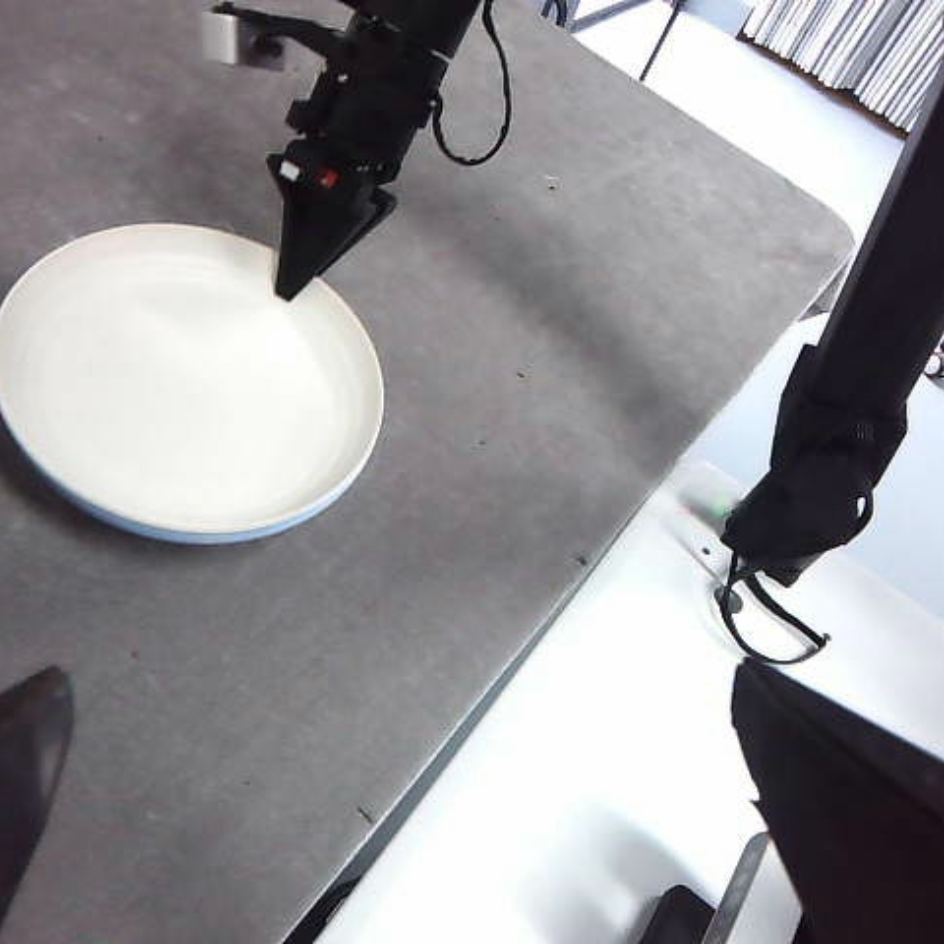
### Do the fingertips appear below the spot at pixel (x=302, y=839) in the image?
no

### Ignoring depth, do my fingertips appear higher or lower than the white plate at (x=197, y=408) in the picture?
lower

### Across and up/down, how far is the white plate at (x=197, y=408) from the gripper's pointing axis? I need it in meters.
left: 0.124 meters, down: 0.077 meters

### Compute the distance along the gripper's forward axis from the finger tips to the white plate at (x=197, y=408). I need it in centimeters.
40.1 centimeters

